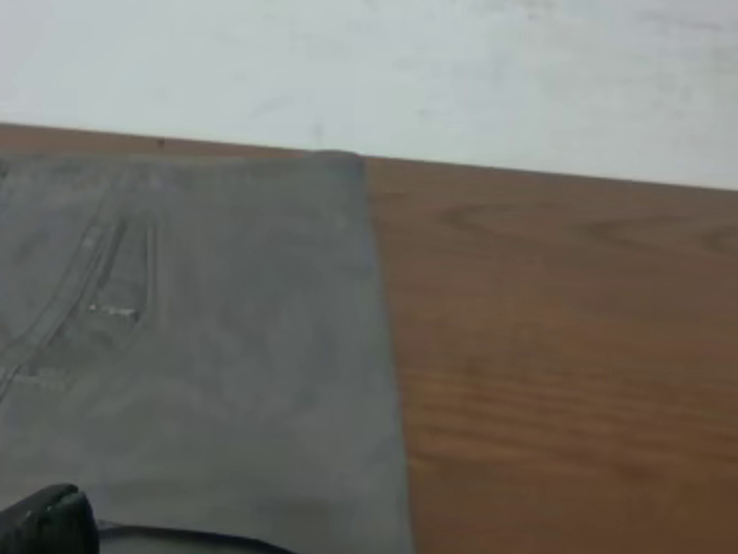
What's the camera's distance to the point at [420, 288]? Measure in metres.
0.438 metres
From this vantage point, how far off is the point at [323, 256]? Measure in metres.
0.367 metres
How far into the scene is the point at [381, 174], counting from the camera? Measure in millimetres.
571 millimetres
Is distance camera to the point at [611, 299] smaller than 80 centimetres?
Yes
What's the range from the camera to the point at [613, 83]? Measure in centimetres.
55.4 centimetres
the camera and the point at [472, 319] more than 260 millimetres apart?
Yes
